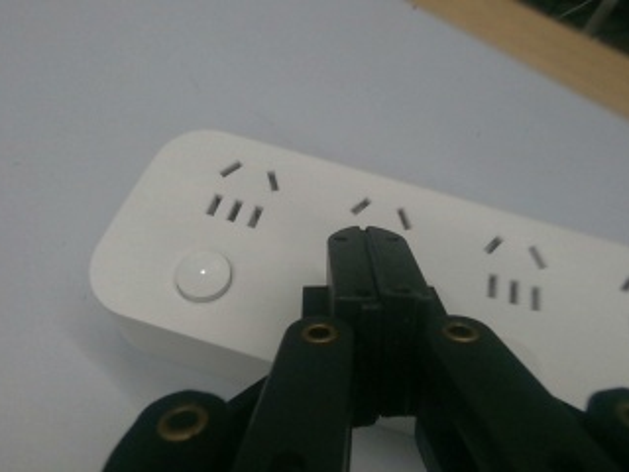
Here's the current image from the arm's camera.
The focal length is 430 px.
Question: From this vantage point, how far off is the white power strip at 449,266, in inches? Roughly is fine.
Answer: 5

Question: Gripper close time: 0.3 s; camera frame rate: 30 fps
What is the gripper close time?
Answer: The gripper close time is 0.3 s.

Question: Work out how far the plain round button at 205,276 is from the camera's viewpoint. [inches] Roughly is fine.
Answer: 4

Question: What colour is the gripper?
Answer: Black, with brass-coloured rivets

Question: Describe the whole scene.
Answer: A white power strip with several sets of socket slots and a round button lies on a pale, bluish-grey surface. A dark gripper with its jaws closed reaches in from the bottom, covering part of the strip. A light wood-coloured edge runs across the top right corner.

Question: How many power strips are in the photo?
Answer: One

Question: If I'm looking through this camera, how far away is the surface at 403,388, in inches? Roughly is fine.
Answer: 3

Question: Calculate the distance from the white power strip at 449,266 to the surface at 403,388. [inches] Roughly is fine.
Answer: 2

